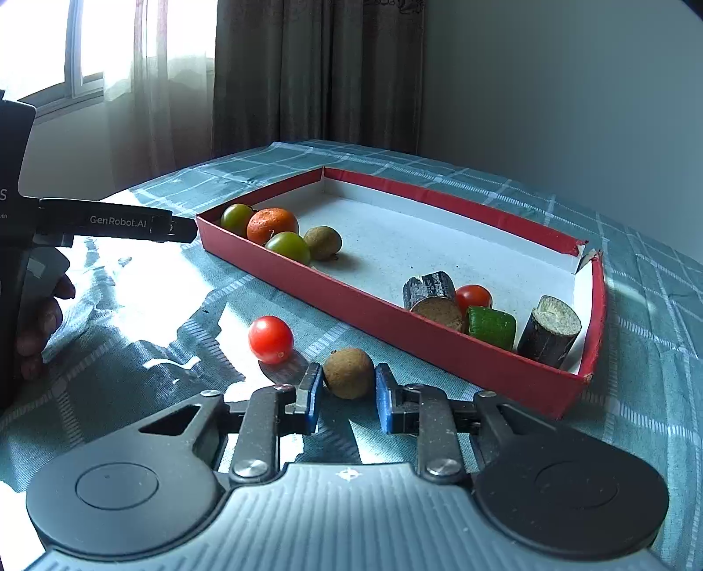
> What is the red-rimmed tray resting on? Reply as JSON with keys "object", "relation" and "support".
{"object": "red-rimmed tray", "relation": "on", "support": "tablecloth"}
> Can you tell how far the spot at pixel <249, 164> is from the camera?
537 millimetres
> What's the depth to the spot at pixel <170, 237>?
192 millimetres
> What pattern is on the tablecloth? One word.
Plaid
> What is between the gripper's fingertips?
A round brown fruit is between the gripper's fingertips.
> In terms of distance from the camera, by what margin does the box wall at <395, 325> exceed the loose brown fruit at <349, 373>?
44 millimetres
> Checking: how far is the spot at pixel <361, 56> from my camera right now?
893 millimetres
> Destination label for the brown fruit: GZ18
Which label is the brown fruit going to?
The brown fruit is going to GZ18.
